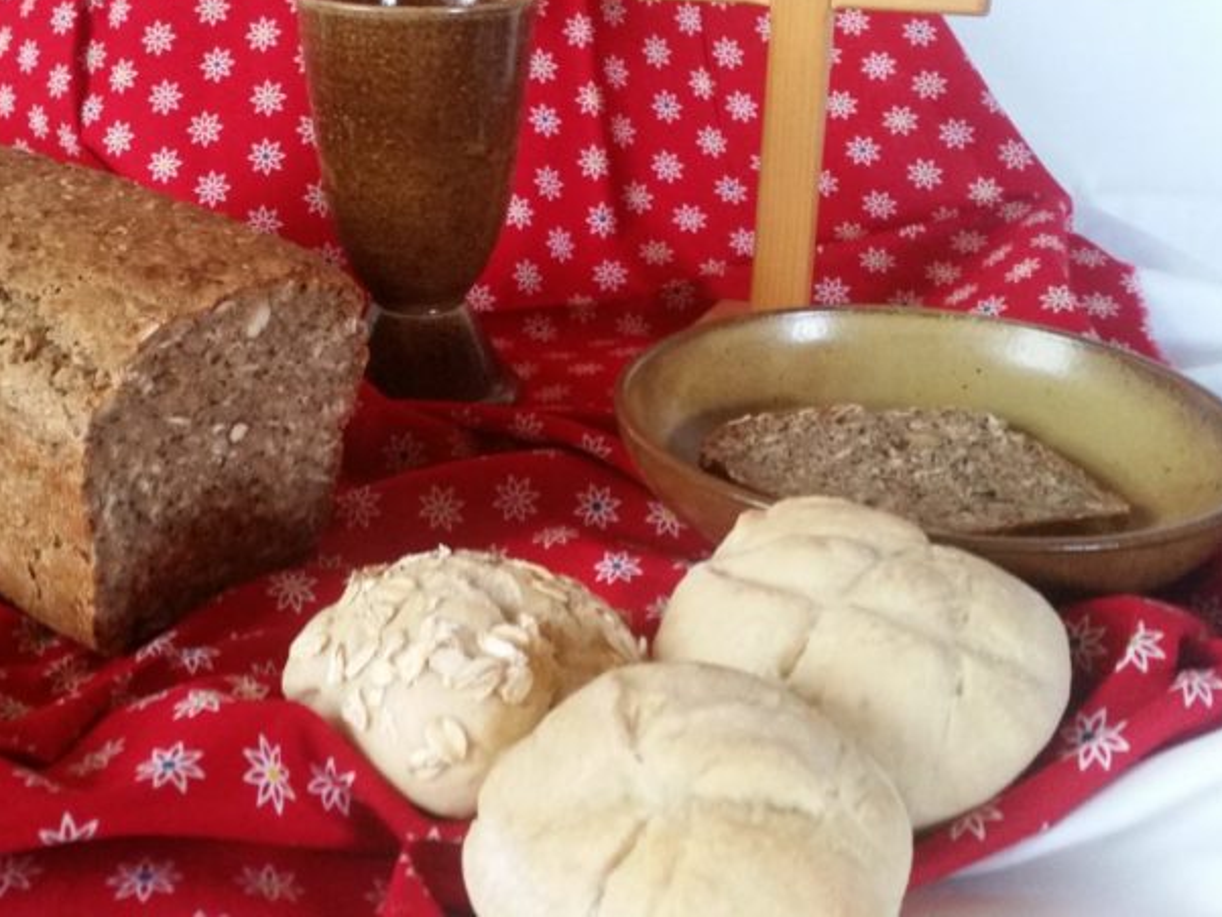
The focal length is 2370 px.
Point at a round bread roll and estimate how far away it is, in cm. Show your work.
Pixel: (883, 645)
Endpoints: (712, 558), (1054, 728)
Apparent size = √((1054 - 712)² + (728 - 558)²) = 382 px
Real size ≈ 9.6 cm
Distance from the camera = focal length · real size / apparent size = 2370 · 9.6 / 382 = 59.6 cm
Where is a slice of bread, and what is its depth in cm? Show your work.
Pixel: (915, 468)
Endpoints: (708, 438), (1129, 505)
Apparent size = √((1129 - 708)² + (505 - 438)²) = 426 px
Real size ≈ 13.1 cm
Distance from the camera = focal length · real size / apparent size = 2370 · 13.1 / 426 = 72.9 cm
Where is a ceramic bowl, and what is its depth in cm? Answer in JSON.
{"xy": [962, 369], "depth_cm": 77.6}
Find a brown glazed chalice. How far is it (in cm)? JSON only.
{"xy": [419, 157], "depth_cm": 80.7}
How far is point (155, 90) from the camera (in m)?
0.948
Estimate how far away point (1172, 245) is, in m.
0.955
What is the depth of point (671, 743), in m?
0.547
